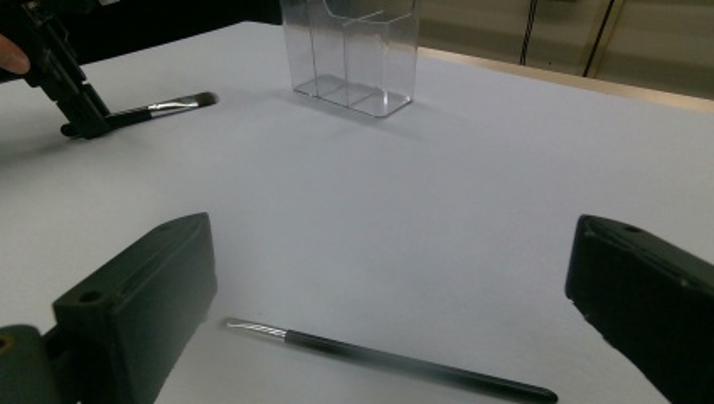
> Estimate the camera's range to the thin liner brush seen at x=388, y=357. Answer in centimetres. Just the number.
16.4
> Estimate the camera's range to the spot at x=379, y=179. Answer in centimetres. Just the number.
27.1
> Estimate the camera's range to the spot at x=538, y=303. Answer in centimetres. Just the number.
18.3
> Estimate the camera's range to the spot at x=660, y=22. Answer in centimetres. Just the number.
111.0
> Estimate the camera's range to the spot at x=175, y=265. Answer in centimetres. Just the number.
7.0
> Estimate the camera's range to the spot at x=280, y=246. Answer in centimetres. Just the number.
22.0
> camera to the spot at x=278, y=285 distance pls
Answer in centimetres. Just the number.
19.8
